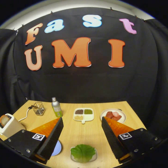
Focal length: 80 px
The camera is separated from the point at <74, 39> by 55.3 cm.
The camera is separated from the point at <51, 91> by 80.8 cm.
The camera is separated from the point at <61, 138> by 33.9 cm.
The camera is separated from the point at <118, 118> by 47.8 cm.
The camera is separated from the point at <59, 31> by 52.3 cm.
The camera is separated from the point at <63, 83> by 73.9 cm.
